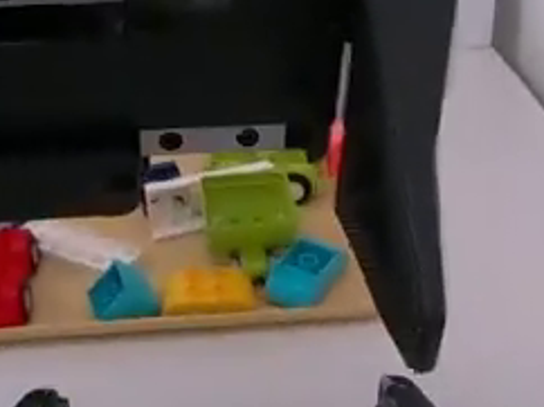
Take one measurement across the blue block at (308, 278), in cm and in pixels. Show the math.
Actual size ≈ 3.9 cm
Endpoints: (280, 256), (326, 292)
Apparent size = √((326 − 280)² + (292 − 256)²) = 58 px
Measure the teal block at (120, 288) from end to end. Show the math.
Actual size ≈ 4.2 cm
Endpoints: (89, 291), (154, 285)
Apparent size = √((154 − 89)² + (291 − 285)²) = 65 px
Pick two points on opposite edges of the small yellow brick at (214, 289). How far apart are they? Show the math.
Actual size ≈ 6.0 cm
Endpoints: (162, 291), (254, 288)
Apparent size = √((254 − 162)² + (291 − 288)²) = 92 px
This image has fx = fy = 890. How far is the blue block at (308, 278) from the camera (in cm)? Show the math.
Depth = focal length × actual size / apparent size = 890 × 3.9 / 58 = 59.8 cm
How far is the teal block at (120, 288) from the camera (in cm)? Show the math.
Depth = focal length × actual size / apparent size = 890 × 4.2 / 65 = 57.5 cm
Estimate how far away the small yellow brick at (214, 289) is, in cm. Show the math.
Depth = focal length × actual size / apparent size = 890 × 6.0 / 92 = 58.0 cm
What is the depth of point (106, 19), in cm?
20.0
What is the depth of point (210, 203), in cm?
61.5
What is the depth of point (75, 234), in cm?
64.6
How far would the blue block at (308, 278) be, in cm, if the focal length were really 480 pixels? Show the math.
Depth = focal length × actual size / apparent size = 480 × 3.9 / 58 = 32.3 cm
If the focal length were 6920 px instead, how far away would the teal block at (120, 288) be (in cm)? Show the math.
Depth = focal length × actual size / apparent size = 6920 × 4.2 / 65 = 447.1 cm
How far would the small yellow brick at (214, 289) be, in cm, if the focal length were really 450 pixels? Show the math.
Depth = focal length × actual size / apparent size = 450 × 6.0 / 92 = 29.3 cm
